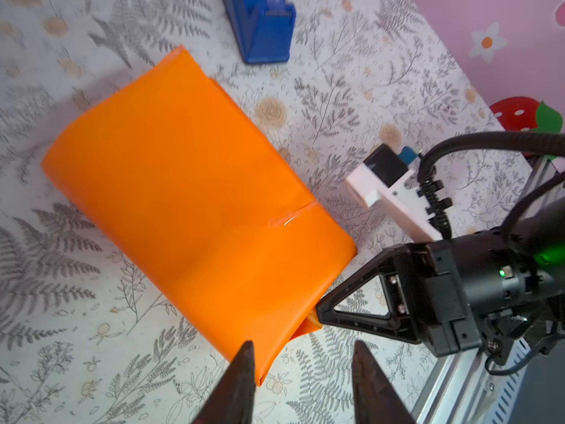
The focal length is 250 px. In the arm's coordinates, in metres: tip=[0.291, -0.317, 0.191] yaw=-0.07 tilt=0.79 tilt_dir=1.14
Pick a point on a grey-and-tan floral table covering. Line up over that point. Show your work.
Grey-and-tan floral table covering: at (75, 346)
Where the gripper would land: (257, 319)
Offset right in the picture ≈ -0.135 m
Offset up in the picture ≈ -0.021 m
Picture right, in the arm's axes = (cos(yaw), sin(yaw)) = (cos(-0.07), sin(-0.07)) = (0.998, -0.070)
Picture up, in the arm's axes = (-sin(yaw), cos(yaw)) = (0.070, 0.998)
Move = offset right × picture right + offset up × picture up = -0.135 × (0.998, -0.070) + (-0.021) × (0.070, 0.998) = (-0.136, -0.012) m
Goal = tip + move = (0.291, -0.317) + (-0.136, -0.012) = (0.155, -0.329) m
Distance to move = √((-0.136)² + (-0.012)²) = 0.137 m
Lined up before the move (within 0.02 m)? 0.137 ≥ 0.02, so no
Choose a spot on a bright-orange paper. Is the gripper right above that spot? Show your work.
Bright-orange paper: at (163, 163)
Where the gripper would land: (257, 319)
Offset right in the picture ≈ -0.074 m
Offset up in the picture ≈ 0.105 m
Picture right, in the arm's axes = (cos(yaw), sin(yaw)) = (cos(-0.07), sin(-0.07)) = (0.998, -0.070)
Picture up, in the arm's axes = (-sin(yaw), cos(yaw)) = (0.070, 0.998)
Move = offset right × picture right + offset up × picture up = -0.074 × (0.998, -0.070) + 0.105 × (0.070, 0.998) = (-0.067, 0.110) m
Goal = tip + move = (0.291, -0.317) + (-0.067, 0.110) = (0.224, -0.207) m
Distance to move = √((-0.067)² + 0.110²) = 0.129 m
Lined up (within 0.02 m)? 0.129 ≥ 0.02, so no
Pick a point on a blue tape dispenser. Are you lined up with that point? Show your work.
Blue tape dispenser: at (261, 15)
Where the gripper would land: (257, 319)
Offset right in the picture ≈ -0.005 m
Offset up in the picture ≈ 0.275 m
Picture right, in the arm's axes = (cos(yaw), sin(yaw)) = (cos(-0.07), sin(-0.07)) = (0.998, -0.070)
Picture up, in the arm's axes = (-sin(yaw), cos(yaw)) = (0.070, 0.998)
Move = offset right × picture right + offset up × picture up = -0.005 × (0.998, -0.070) + 0.275 × (0.070, 0.998) = (0.014, 0.275) m
Goal = tip + move = (0.291, -0.317) + (0.014, 0.275) = (0.305, -0.042) m
Distance to move = √(0.014² + 0.275²) = 0.275 m
Lined up (within 0.02 m)? 0.275 ≥ 0.02, so no
